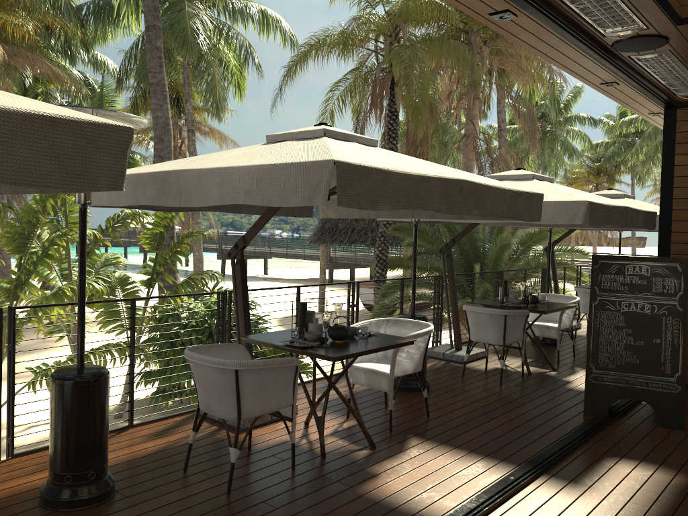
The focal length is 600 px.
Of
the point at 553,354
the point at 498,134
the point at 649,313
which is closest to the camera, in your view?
the point at 649,313

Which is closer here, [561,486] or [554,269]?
[561,486]

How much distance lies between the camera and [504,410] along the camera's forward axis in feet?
17.2

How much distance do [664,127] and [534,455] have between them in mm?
4084

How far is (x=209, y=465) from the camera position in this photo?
3863 millimetres

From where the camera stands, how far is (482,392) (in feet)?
19.2

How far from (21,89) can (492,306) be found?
27.2 m

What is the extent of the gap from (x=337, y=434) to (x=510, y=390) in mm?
2214

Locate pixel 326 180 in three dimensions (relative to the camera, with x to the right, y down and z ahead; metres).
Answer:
(-0.08, -0.30, 2.73)

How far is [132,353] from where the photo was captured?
4487 mm

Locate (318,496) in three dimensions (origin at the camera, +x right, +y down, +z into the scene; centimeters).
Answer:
(-15, 145, 347)

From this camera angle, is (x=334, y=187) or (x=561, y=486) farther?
(x=334, y=187)

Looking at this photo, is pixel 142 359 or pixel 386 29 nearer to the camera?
pixel 142 359

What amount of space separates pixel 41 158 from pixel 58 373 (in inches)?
75.8

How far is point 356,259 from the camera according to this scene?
37827 mm

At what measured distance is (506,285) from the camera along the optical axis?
6.99m

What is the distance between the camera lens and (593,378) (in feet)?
17.1

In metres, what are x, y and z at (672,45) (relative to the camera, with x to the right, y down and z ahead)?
(2.42, -1.48, 4.37)

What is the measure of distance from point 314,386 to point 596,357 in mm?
2565

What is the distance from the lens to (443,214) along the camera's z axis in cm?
509

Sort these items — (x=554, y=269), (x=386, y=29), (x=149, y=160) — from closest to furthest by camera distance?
(x=554, y=269) < (x=386, y=29) < (x=149, y=160)

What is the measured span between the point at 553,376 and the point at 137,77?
20853 millimetres

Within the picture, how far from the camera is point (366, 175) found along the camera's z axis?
2.88m
